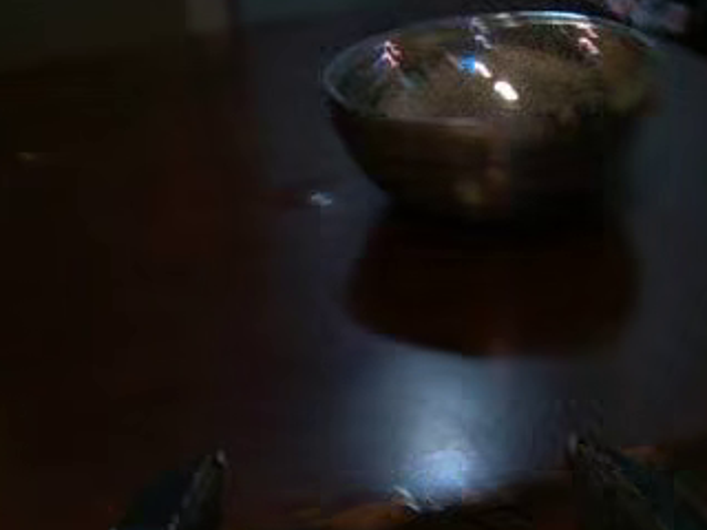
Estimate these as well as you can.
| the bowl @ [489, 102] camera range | 47 centimeters |
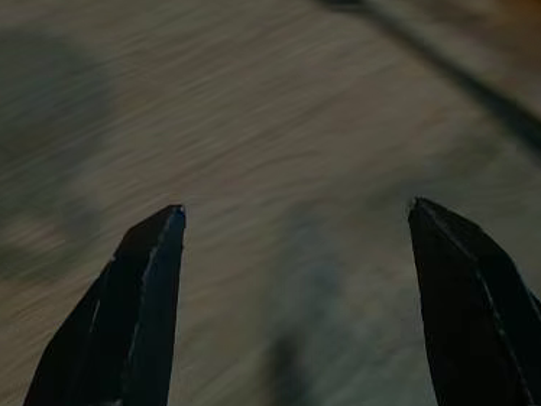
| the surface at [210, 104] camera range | 21 centimeters |
